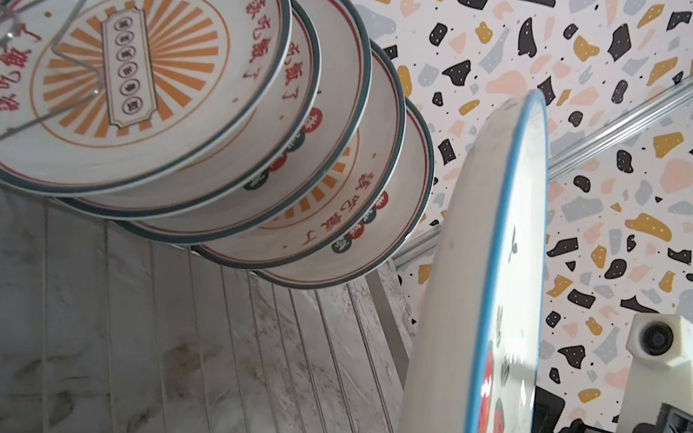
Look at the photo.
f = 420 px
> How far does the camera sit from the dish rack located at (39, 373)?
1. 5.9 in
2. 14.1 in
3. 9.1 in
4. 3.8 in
3
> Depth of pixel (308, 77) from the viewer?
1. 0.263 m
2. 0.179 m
1
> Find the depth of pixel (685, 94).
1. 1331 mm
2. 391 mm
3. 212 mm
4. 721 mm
4
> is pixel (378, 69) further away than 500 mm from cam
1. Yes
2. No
2
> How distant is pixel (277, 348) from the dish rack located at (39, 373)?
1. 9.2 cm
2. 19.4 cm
2
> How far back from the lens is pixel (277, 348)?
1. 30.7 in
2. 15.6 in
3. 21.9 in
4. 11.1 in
2
